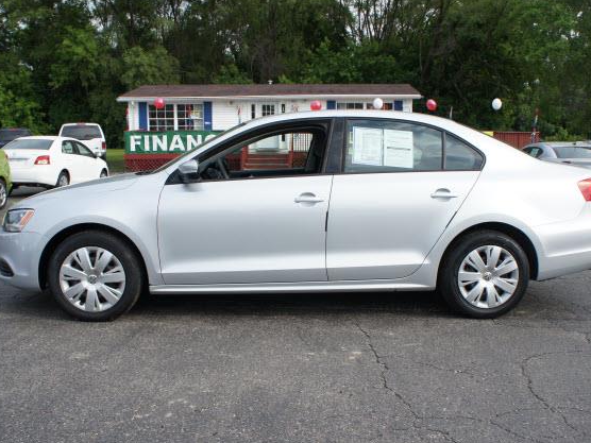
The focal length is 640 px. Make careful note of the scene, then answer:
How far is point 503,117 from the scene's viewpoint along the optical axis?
42.3 metres

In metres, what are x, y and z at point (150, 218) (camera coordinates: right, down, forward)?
(-1.12, -0.02, 4.97)

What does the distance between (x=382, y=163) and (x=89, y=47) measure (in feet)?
143

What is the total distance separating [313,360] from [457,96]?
131ft

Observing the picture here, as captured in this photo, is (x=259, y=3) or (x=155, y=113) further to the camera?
(x=259, y=3)

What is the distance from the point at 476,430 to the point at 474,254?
2027 millimetres

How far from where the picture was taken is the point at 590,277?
265 inches

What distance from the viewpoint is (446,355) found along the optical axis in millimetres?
4316

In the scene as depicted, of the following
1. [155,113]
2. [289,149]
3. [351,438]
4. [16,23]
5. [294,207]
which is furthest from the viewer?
[16,23]

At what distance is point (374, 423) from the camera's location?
131 inches

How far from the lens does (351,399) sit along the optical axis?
3612 millimetres

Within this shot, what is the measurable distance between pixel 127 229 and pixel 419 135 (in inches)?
96.0

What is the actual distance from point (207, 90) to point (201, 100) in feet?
3.98

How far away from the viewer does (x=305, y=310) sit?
17.8 feet

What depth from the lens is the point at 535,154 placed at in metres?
15.2

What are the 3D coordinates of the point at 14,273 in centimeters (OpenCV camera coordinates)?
(-225, 42, 519)

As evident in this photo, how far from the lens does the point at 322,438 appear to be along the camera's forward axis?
3.16m

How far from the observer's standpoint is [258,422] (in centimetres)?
334

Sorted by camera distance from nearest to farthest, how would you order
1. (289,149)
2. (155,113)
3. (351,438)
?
(351,438) → (289,149) → (155,113)

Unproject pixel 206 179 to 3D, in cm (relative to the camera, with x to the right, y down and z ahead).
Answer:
(-70, -33, 509)

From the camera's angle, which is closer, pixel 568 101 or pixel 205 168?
pixel 205 168

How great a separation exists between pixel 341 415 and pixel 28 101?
4946 centimetres

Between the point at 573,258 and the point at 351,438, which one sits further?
the point at 573,258
